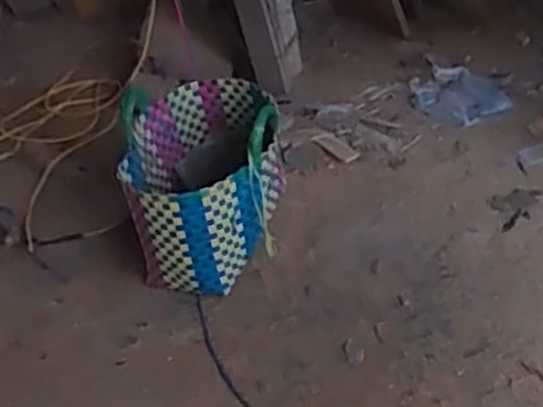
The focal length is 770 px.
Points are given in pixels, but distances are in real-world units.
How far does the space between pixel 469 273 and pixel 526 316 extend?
0.19m

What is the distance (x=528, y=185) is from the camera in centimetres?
204.3

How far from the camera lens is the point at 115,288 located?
2013mm

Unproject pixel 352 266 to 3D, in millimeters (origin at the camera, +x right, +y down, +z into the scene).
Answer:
(197, 153, 1865)

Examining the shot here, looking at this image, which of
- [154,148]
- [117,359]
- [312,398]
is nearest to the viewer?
[312,398]

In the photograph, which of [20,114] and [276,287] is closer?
[276,287]

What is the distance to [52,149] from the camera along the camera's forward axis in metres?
2.57

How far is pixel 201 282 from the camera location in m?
1.88

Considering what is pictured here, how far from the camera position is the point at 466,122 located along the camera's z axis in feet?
7.83

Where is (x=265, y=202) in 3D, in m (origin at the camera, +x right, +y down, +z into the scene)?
(-0.013, -0.001, 1.874)

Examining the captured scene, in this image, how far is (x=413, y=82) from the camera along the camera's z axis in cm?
256.0

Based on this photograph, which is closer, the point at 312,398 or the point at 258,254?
the point at 312,398

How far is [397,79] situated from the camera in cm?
269.4

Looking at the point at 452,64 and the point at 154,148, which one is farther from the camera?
the point at 452,64

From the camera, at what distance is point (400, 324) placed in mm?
1719

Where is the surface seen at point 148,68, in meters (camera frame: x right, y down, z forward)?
(-0.396, -0.442, 2.628)

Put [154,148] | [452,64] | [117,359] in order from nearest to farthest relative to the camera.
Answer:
1. [117,359]
2. [154,148]
3. [452,64]

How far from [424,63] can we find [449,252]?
3.451 ft

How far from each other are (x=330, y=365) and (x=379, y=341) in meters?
0.13

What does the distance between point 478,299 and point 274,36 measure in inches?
52.34

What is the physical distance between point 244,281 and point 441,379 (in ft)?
1.80

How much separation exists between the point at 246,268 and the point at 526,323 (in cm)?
67.7

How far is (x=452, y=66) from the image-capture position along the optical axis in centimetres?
266.9
